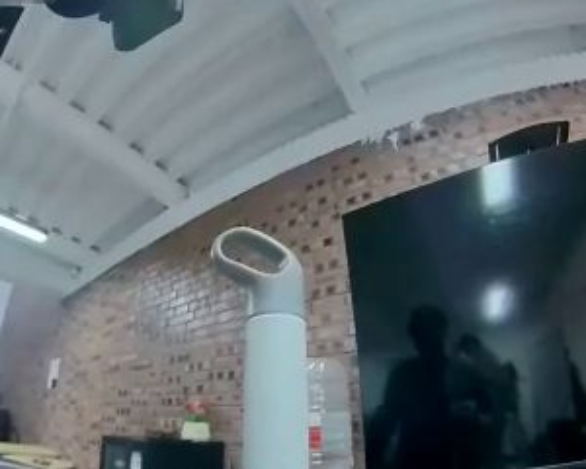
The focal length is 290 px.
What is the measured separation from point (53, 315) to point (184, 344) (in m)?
2.88

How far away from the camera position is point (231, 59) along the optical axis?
173.9 cm

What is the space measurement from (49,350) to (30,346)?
3.743 feet

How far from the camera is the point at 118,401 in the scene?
1.60m

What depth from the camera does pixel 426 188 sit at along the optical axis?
80.9cm

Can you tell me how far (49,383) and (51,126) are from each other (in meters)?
2.60

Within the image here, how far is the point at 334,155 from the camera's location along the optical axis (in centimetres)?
170.0

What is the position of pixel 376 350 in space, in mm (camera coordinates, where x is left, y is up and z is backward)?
(-202, -268, -647)

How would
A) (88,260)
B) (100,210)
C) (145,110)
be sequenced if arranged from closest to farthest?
(145,110) → (100,210) → (88,260)

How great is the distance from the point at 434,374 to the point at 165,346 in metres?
1.58

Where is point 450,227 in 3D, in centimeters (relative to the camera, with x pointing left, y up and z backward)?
(-39.3, 3.2, -71.2)

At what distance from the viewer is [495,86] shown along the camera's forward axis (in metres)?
1.42

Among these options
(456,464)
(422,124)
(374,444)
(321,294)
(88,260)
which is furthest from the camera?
(88,260)

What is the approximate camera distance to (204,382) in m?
1.33

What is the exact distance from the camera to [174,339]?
1.60 meters

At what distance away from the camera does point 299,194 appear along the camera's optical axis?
1668 mm

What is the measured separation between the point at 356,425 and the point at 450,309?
575mm

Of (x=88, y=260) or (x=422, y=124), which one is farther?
(x=88, y=260)

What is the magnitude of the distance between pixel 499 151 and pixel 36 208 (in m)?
3.53

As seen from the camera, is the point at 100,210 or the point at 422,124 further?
the point at 100,210

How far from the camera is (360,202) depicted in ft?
4.69

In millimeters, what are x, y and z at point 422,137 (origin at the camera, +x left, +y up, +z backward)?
(-639, 504, -1460)

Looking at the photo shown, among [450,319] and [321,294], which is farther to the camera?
[321,294]
